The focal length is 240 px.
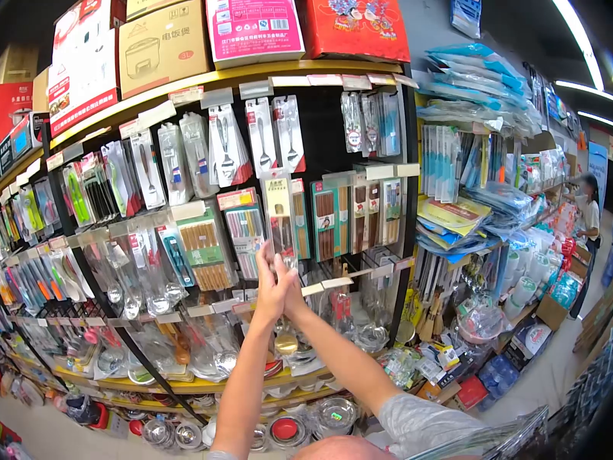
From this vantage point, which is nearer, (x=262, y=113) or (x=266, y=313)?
(x=266, y=313)

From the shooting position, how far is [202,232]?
0.653 meters

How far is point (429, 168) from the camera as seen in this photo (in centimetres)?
79.9

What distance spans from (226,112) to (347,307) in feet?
2.969

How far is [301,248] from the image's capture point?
0.883m

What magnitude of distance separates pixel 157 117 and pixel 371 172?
1.959 ft

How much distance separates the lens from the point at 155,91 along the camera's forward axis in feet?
1.402

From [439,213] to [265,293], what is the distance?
0.659 metres

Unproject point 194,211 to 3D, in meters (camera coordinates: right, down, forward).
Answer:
(-0.291, -0.049, 0.563)

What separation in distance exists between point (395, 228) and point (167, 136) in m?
0.827

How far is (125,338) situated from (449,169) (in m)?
1.411

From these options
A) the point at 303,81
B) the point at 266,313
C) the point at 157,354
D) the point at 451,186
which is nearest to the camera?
the point at 266,313

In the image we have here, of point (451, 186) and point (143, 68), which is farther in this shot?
point (451, 186)

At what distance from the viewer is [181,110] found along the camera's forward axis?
1.573ft

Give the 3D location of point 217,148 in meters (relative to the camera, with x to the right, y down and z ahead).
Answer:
(-0.224, -0.210, 0.544)

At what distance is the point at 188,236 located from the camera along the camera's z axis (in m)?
0.641

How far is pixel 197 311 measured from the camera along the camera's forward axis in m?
0.715

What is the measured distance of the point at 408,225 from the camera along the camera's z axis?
0.794 m

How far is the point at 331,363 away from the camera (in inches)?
16.27

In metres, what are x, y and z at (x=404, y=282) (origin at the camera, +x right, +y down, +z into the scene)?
(0.408, 0.215, 0.905)

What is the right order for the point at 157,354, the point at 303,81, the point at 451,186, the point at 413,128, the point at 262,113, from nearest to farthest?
the point at 303,81
the point at 262,113
the point at 413,128
the point at 451,186
the point at 157,354

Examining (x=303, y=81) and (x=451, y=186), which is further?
(x=451, y=186)

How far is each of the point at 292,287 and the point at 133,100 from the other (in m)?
0.590
